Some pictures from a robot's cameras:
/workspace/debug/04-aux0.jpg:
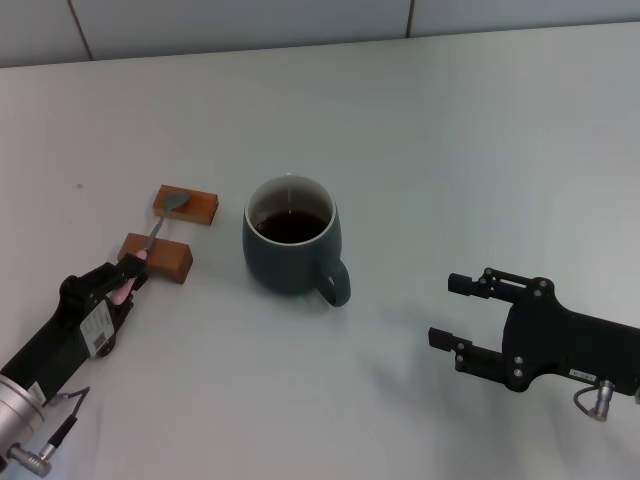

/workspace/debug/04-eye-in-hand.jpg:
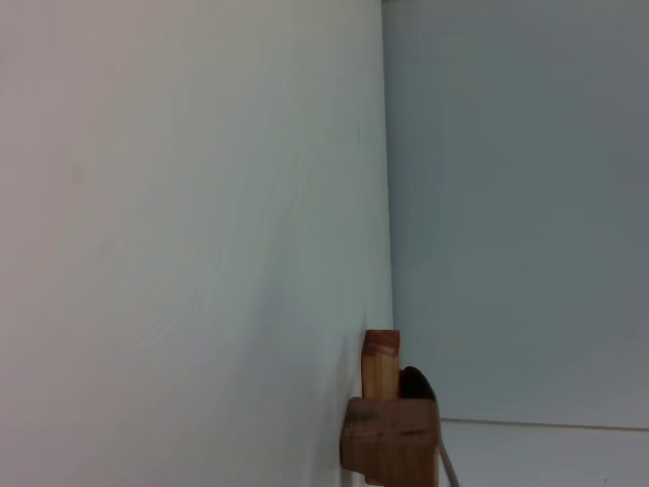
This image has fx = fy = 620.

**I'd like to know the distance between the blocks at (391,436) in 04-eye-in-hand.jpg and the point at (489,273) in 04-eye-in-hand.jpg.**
36.2 centimeters.

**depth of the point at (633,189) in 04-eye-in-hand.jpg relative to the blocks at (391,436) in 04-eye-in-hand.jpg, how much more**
28.2 centimeters.

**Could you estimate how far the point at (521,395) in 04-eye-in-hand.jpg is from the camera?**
59.1 centimeters.

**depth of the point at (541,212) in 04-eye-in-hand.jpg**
49.9 centimeters.

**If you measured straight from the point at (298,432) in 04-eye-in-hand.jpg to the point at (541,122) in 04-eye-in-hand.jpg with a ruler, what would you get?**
39.3 centimeters.

